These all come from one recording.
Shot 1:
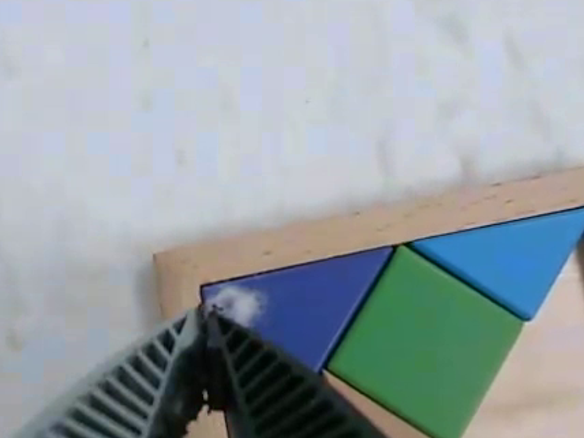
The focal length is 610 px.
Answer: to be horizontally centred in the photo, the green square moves left.
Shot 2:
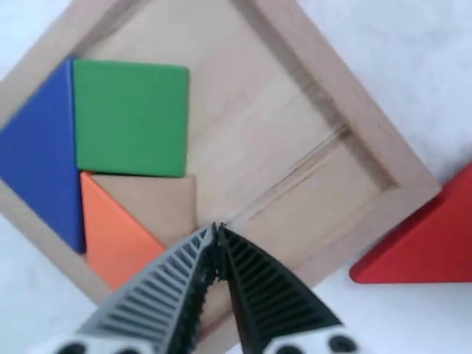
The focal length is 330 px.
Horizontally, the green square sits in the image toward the left.
